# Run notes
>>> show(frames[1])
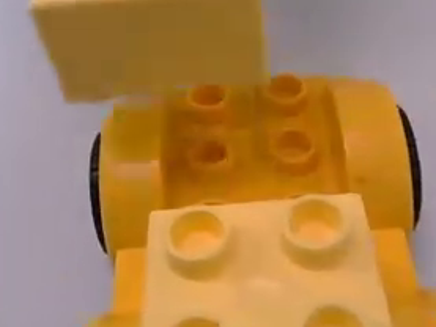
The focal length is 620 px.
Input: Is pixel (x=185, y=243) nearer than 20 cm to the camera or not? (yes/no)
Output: Yes
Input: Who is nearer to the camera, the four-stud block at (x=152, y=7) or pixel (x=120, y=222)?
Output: Of the two, the four-stud block at (x=152, y=7) and pixel (x=120, y=222), the one nearest the camera is the four-stud block at (x=152, y=7).
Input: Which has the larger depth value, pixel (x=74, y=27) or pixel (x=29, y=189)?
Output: For pixel (x=74, y=27) versus pixel (x=29, y=189), the deeper object is pixel (x=29, y=189).
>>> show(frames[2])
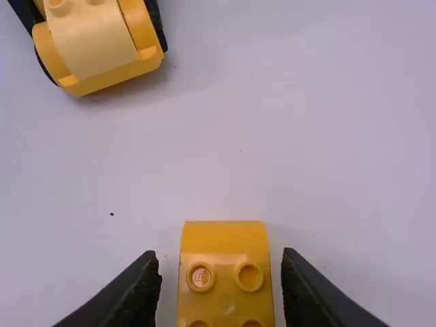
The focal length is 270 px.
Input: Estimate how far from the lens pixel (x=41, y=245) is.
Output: From where the picture was taken, pixel (x=41, y=245) is about 11.6 cm away.
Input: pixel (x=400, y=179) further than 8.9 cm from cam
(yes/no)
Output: Yes
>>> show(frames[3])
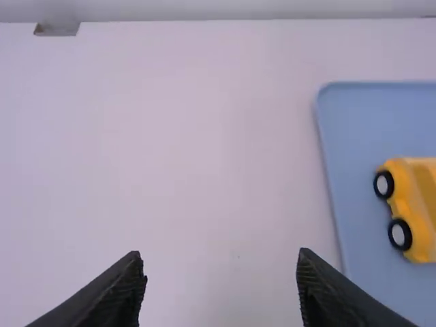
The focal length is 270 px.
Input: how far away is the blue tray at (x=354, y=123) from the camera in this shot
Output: The estimated depth of the blue tray at (x=354, y=123) from the camera is 30.8 cm.
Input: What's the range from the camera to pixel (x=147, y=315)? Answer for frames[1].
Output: The photo places pixel (x=147, y=315) at a depth of 8.3 cm.
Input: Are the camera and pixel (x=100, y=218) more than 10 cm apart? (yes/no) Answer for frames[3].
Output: Yes
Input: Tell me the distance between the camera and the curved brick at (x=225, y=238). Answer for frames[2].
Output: The distance from the camera to the curved brick at (x=225, y=238) is 9.2 cm.
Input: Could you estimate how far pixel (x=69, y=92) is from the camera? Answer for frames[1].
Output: The camera depth at pixel (x=69, y=92) is 9.4 cm.
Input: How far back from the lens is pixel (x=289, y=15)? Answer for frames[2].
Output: Along the camera's viewing axis, pixel (x=289, y=15) is 18.1 cm out.
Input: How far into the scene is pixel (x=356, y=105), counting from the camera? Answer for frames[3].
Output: The camera is separated from pixel (x=356, y=105) by 31.9 cm.
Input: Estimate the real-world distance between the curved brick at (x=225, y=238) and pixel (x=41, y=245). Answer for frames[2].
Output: The real-world distance between the curved brick at (x=225, y=238) and pixel (x=41, y=245) is approximately 8.4 cm.
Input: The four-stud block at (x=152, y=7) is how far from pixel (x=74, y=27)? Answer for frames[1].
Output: Pixel (x=74, y=27) and the four-stud block at (x=152, y=7) sit about 1.1 cm from each other.
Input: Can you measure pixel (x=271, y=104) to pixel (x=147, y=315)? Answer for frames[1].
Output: Pixel (x=271, y=104) and pixel (x=147, y=315) are 5.8 cm apart.
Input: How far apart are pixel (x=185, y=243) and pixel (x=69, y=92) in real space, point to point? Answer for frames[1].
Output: Pixel (x=185, y=243) and pixel (x=69, y=92) sit about 2.9 cm from each other.
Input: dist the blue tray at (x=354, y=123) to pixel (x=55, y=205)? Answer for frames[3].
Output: The vector from the blue tray at (x=354, y=123) to pixel (x=55, y=205) has a length of 33.9 cm.
